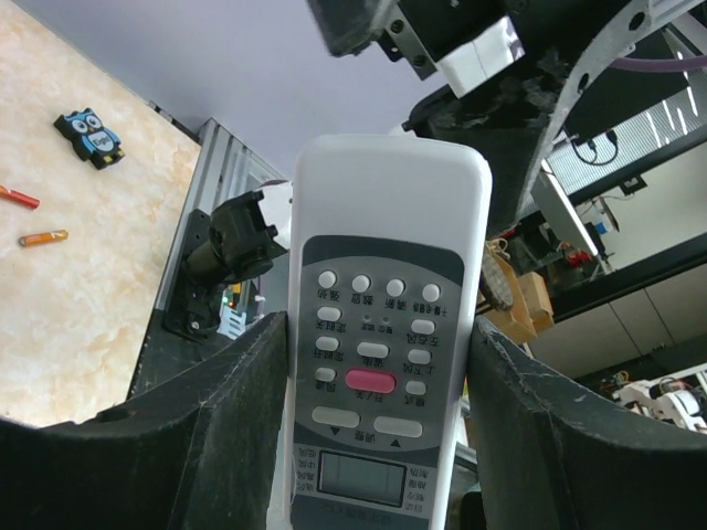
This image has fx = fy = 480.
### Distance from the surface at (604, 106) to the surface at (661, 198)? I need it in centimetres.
390.7 cm.

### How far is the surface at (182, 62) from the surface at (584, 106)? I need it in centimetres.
71.5 cm.

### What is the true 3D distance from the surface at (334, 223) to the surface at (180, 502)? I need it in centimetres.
8.0 cm.

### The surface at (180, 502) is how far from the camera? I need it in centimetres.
6.7 cm.

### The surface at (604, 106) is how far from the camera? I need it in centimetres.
87.2 cm.

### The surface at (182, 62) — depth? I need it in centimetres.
74.0 cm.

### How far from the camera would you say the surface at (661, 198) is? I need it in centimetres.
405.9 cm.

